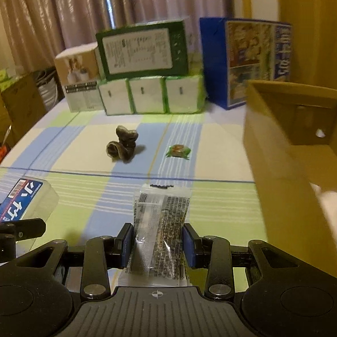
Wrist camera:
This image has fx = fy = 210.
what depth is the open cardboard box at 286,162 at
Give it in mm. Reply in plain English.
Looking through the camera, the open cardboard box at 286,162 is about 185 mm away.
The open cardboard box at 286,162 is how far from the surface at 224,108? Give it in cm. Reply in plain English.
The surface at 224,108 and the open cardboard box at 286,162 are 35.0 cm apart.
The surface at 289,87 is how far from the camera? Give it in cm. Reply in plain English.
The surface at 289,87 lies at roughly 30.3 cm from the camera.
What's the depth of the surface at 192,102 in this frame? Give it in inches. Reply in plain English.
The range from the camera to the surface at 192,102 is 18.9 in.
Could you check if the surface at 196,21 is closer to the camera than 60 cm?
nope
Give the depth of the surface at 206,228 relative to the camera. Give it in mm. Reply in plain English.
The range from the camera to the surface at 206,228 is 272 mm.
